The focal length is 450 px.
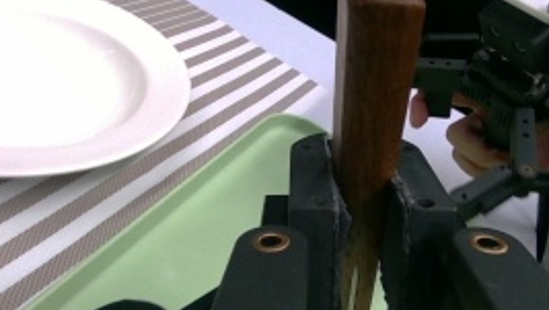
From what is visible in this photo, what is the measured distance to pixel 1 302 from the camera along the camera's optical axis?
0.222 meters

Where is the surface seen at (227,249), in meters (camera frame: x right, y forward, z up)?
(-0.028, 0.279, -0.058)

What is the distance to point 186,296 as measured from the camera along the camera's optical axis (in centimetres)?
24.9

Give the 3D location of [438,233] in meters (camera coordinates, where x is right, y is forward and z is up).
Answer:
(0.028, 0.075, -0.013)

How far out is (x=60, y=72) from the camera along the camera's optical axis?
0.342m

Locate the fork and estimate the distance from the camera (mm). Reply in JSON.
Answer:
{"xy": [375, 103], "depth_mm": 73}

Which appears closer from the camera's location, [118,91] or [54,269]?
[54,269]

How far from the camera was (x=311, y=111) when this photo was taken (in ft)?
1.395

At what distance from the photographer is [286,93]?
0.435 m

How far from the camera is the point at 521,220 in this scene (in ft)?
1.323

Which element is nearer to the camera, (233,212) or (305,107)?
(233,212)

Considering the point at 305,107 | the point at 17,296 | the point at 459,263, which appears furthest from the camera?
the point at 305,107

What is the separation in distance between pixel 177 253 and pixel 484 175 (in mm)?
176

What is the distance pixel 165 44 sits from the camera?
36.5cm

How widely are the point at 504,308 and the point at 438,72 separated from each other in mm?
247

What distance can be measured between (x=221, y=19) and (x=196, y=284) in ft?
1.103

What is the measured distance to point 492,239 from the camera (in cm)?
6.9

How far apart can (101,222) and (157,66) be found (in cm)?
13.3
